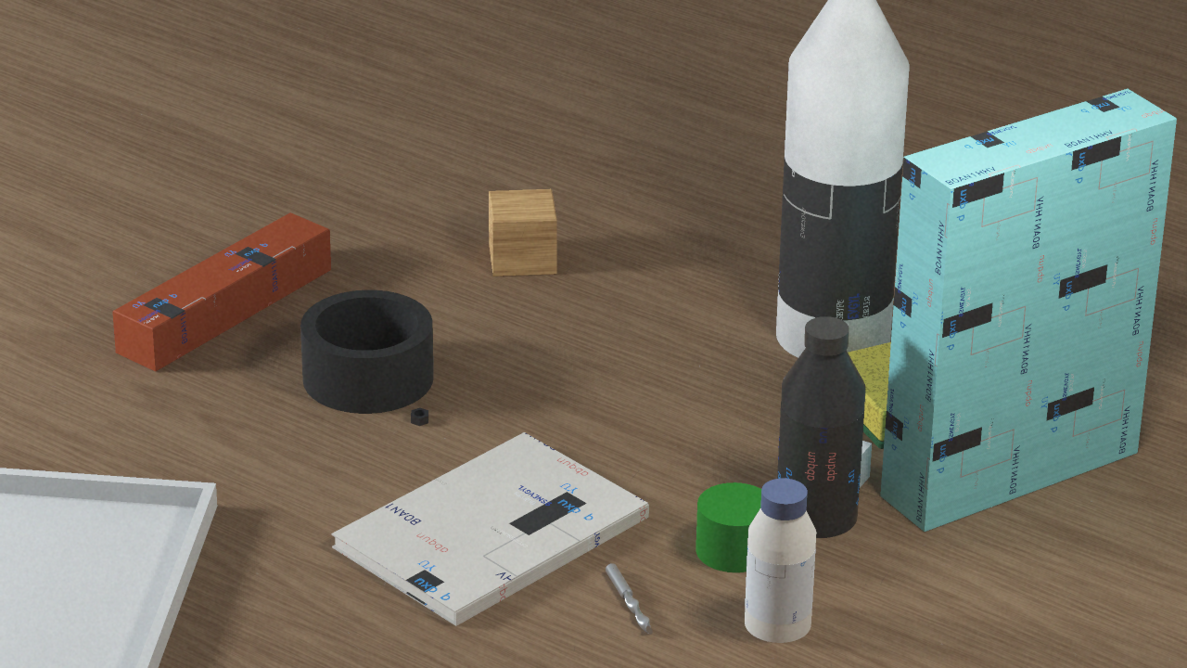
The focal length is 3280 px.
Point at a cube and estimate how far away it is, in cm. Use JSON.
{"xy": [522, 232], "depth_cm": 256.8}
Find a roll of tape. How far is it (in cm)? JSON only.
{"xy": [367, 351], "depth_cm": 239.9}
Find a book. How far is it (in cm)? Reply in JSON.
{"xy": [490, 527], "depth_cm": 227.2}
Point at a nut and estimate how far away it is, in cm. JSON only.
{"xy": [419, 417], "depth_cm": 240.0}
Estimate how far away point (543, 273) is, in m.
2.589
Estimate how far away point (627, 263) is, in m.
2.608
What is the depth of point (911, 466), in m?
2.284
